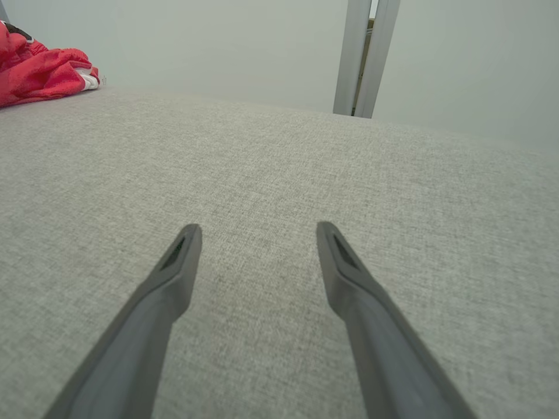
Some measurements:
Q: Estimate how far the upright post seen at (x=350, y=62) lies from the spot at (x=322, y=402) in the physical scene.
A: 22.0 inches
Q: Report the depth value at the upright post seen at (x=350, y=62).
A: 20.7 inches
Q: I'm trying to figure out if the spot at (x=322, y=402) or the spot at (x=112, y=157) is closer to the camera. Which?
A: the spot at (x=322, y=402)
